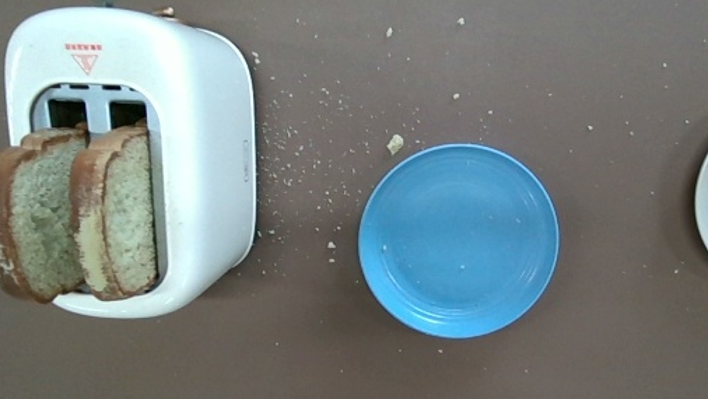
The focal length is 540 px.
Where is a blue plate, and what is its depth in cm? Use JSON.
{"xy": [458, 223], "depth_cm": 55.1}
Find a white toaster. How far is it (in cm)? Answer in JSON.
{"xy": [100, 67], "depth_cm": 36.1}
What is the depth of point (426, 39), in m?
0.516
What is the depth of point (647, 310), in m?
0.583
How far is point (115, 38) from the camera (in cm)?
35.8
